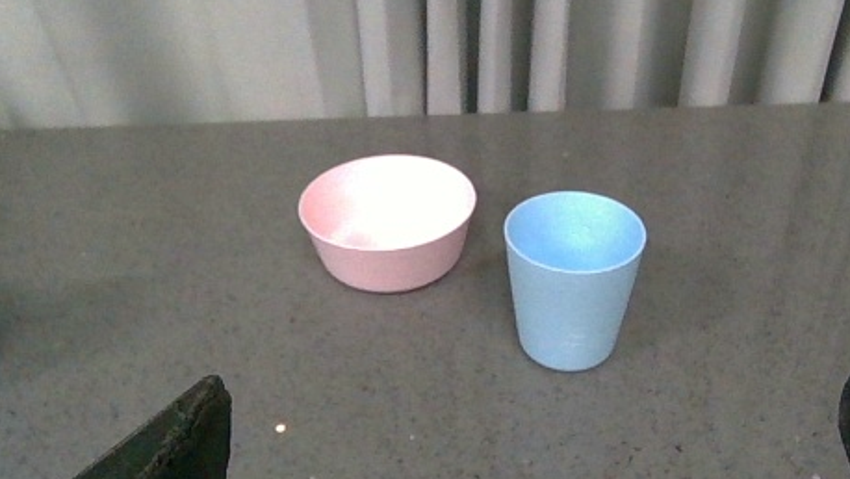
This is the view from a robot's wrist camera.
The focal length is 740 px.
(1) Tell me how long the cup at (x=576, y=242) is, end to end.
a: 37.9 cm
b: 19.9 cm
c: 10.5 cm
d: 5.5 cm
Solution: c
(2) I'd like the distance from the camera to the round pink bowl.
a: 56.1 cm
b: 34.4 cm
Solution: a
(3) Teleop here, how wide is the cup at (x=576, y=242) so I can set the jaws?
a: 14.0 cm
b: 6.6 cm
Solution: b
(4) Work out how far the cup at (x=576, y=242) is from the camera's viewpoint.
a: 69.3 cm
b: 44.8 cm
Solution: b
